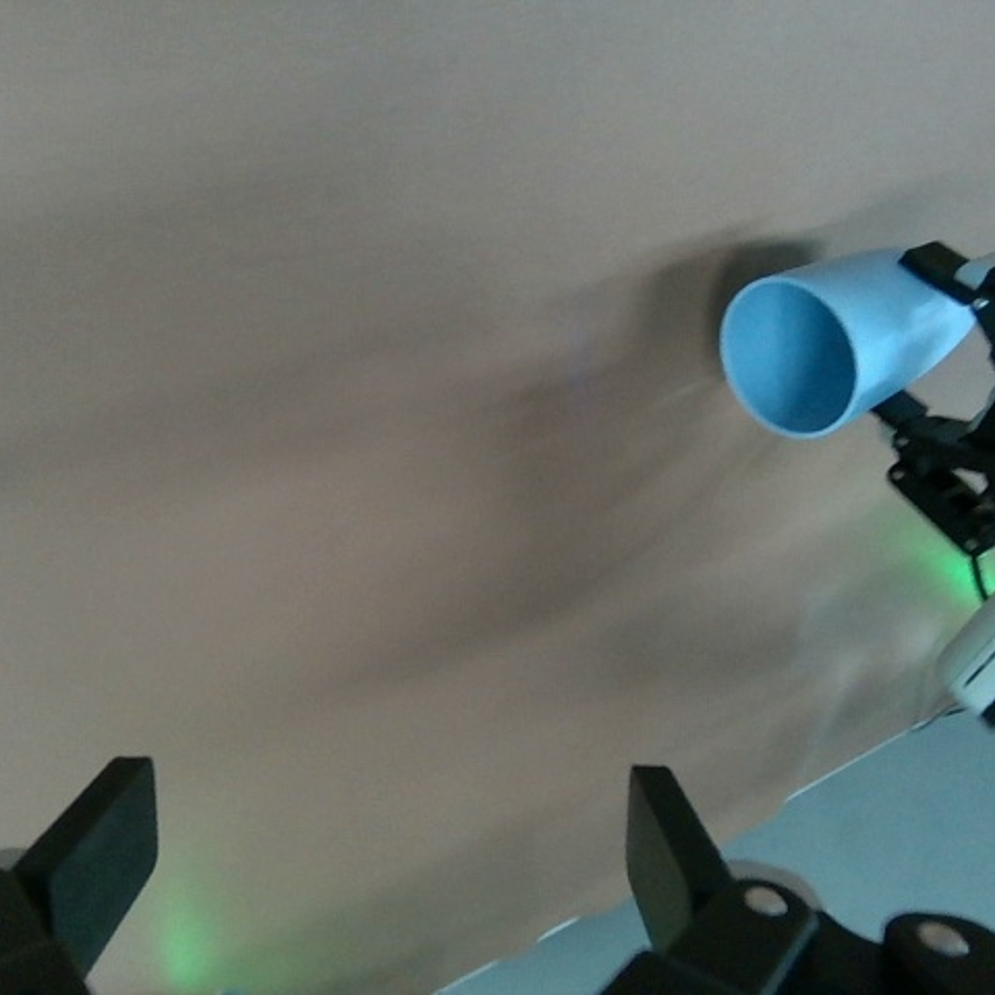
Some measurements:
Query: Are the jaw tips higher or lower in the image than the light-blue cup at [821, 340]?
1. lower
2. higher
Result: 1
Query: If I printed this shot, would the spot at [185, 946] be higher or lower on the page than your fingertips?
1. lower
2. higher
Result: 1
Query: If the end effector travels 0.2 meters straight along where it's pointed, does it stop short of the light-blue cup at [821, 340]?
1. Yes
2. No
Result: 1
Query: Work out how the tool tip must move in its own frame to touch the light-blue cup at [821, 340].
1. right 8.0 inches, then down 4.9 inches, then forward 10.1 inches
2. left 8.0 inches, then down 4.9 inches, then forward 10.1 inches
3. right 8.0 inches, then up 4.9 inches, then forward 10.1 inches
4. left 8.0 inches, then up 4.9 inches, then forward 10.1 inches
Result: 3
